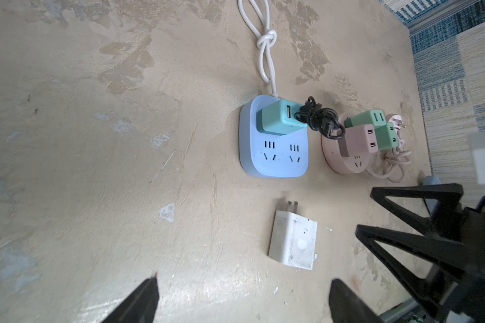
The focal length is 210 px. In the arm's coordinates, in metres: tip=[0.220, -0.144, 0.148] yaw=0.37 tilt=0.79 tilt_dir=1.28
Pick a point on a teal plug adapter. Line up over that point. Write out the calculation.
Teal plug adapter: pixel (373, 117)
Spot straight below the gripper: (175, 214)
Offset right in the image ≈ 0.292 m
Offset up in the image ≈ 0.123 m
Image right, in the arm's axes = (cos(yaw), sin(yaw)) = (cos(0.37), sin(0.37)) = (0.932, 0.362)
Image up, in the arm's axes = (-sin(yaw), cos(yaw)) = (-0.362, 0.932)
Move = offset right · image right + offset up · image up = 0.292 · (0.932, 0.362) + 0.123 · (-0.362, 0.932) = (0.228, 0.220) m
New position = tip + move = (0.220, -0.144) + (0.228, 0.220) = (0.448, 0.076) m
Distance to move = √(0.228² + 0.220²) = 0.317 m
Lined up to begin with (within 0.02 m)? 0.317 ≥ 0.02, so no
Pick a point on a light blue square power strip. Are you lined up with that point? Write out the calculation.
Light blue square power strip: pixel (273, 155)
Spot straight below the gripper: (175, 214)
Offset right in the image ≈ 0.110 m
Offset up in the image ≈ 0.060 m
Image right, in the arm's axes = (cos(yaw), sin(yaw)) = (cos(0.37), sin(0.37)) = (0.932, 0.362)
Image up, in the arm's axes = (-sin(yaw), cos(yaw)) = (-0.362, 0.932)
Move = offset right · image right + offset up · image up = 0.110 · (0.932, 0.362) + 0.060 · (-0.362, 0.932) = (0.081, 0.096) m
New position = tip + move = (0.220, -0.144) + (0.081, 0.096) = (0.301, -0.048) m
Distance to move = √(0.081² + 0.096²) = 0.126 m
Lined up (within 0.02 m)? 0.126 ≥ 0.02, so no
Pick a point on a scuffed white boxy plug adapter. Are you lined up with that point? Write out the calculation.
Scuffed white boxy plug adapter: pixel (293, 238)
Spot straight below the gripper: (175, 214)
Offset right in the image ≈ 0.133 m
Offset up in the image ≈ -0.034 m
Image right, in the arm's axes = (cos(yaw), sin(yaw)) = (cos(0.37), sin(0.37)) = (0.932, 0.362)
Image up, in the arm's axes = (-sin(yaw), cos(yaw)) = (-0.362, 0.932)
Move = offset right · image right + offset up · image up = 0.133 · (0.932, 0.362) + (-0.034) · (-0.362, 0.932) = (0.136, 0.016) m
New position = tip + move = (0.220, -0.144) + (0.136, 0.016) = (0.356, -0.128) m
Distance to move = √(0.136² + 0.016²) = 0.137 m
Lined up (within 0.02 m)? 0.137 ≥ 0.02, so no
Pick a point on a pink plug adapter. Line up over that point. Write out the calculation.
Pink plug adapter: pixel (348, 153)
Spot straight below the gripper: (175, 214)
Offset right in the image ≈ 0.282 m
Offset up in the image ≈ 0.072 m
Image right, in the arm's axes = (cos(yaw), sin(yaw)) = (cos(0.37), sin(0.37)) = (0.932, 0.362)
Image up, in the arm's axes = (-sin(yaw), cos(yaw)) = (-0.362, 0.932)
Move = offset right · image right + offset up · image up = 0.282 · (0.932, 0.362) + 0.072 · (-0.362, 0.932) = (0.237, 0.169) m
New position = tip + move = (0.220, -0.144) + (0.237, 0.169) = (0.457, 0.025) m
Distance to move = √(0.237² + 0.169²) = 0.291 m
Lined up to begin with (within 0.02 m)? 0.291 ≥ 0.02, so no
